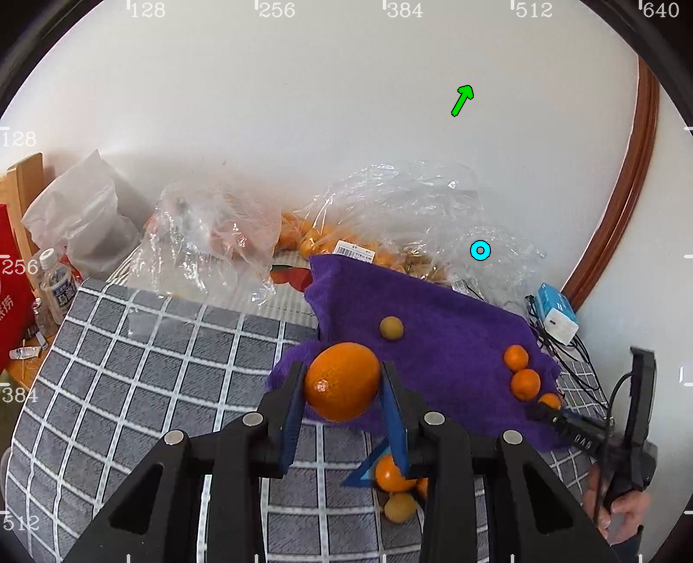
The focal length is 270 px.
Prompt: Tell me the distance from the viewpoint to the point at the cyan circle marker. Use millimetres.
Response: 410

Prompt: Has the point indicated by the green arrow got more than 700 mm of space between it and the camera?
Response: no

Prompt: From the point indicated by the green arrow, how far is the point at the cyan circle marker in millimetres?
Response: 289

